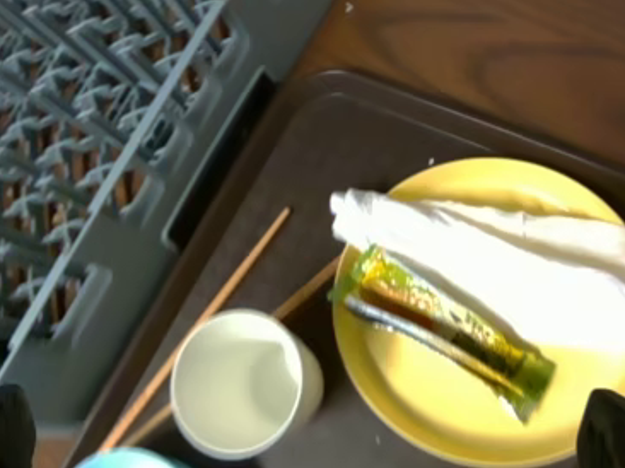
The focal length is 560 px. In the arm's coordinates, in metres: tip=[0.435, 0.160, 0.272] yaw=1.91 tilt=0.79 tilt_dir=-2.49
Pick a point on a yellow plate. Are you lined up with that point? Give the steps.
Yellow plate: at (431, 400)
Spot straight below the gripper: (430, 419)
Error right in the picture: about 0.000 m
Error up in the picture: about 0.010 m
Picture right, in the arm's axes = (cos(yaw), sin(yaw)) = (cos(1.91), sin(1.91)) = (-0.333, 0.943)
Picture up, in the arm's axes = (-sin(yaw), cos(yaw)) = (-0.943, -0.333)
Move = error right * picture right + error up * picture up = 0.000 * (-0.333, 0.943) + 0.010 * (-0.943, -0.333) = (-0.009, -0.003) m
Goal = tip + move = (0.435, 0.160) + (-0.009, -0.003) = (0.426, 0.157) m
Distance to move = sqrt((-0.009)^2 + (-0.003)^2) = 0.009 m
Lined up (within 0.02 m)? 0.009 < 0.02, so yes
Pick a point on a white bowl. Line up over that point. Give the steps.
White bowl: at (245, 374)
Spot straight below the gripper: (430, 419)
Error right in the picture: about -0.109 m
Error up in the picture: about 0.026 m
Picture right, in the arm's axes = (cos(yaw), sin(yaw)) = (cos(1.91), sin(1.91)) = (-0.333, 0.943)
Picture up, in the arm's axes = (-sin(yaw), cos(yaw)) = (-0.943, -0.333)
Move = error right * picture right + error up * picture up = -0.109 * (-0.333, 0.943) + 0.026 * (-0.943, -0.333) = (0.012, -0.111) m
Goal = tip + move = (0.435, 0.160) + (0.012, -0.111) = (0.447, 0.049) m
Distance to move = sqrt(0.012^2 + (-0.111)^2) = 0.112 m
Already lined up (within 0.02 m)? 0.112 >= 0.02, so no
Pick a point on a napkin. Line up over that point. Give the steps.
Napkin: at (549, 270)
Spot straight below the gripper: (430, 419)
Error right in the picture: about 0.077 m
Error up in the picture: about 0.086 m
Picture right, in the arm's axes = (cos(yaw), sin(yaw)) = (cos(1.91), sin(1.91)) = (-0.333, 0.943)
Picture up, in the arm's axes = (-sin(yaw), cos(yaw)) = (-0.943, -0.333)
Move = error right * picture right + error up * picture up = 0.077 * (-0.333, 0.943) + 0.086 * (-0.943, -0.333) = (-0.107, 0.044) m
Goal = tip + move = (0.435, 0.160) + (-0.107, 0.044) = (0.328, 0.204) m
Distance to move = sqrt((-0.107)^2 + 0.044^2) = 0.116 m
Already lined up (within 0.02 m)? 0.116 >= 0.02, so no
